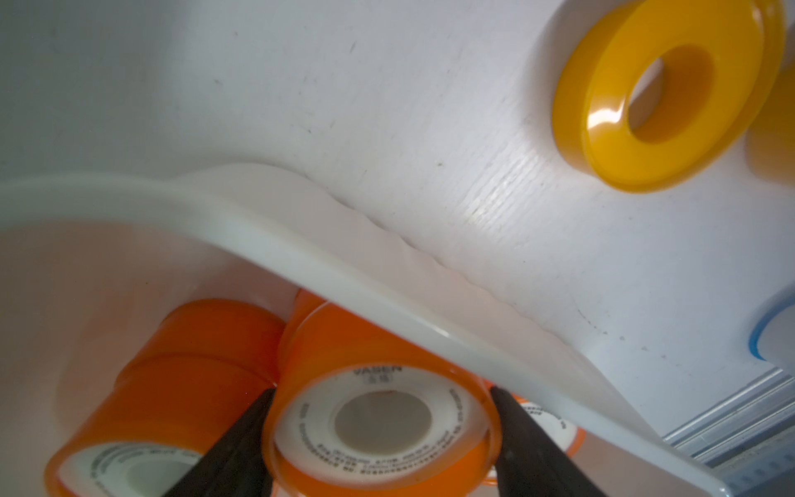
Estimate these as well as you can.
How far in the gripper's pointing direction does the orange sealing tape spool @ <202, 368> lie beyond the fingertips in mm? 9 millimetres along the approach axis.
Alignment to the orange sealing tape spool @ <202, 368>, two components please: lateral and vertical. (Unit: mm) Move 69 millimetres to the left and 5 millimetres up.
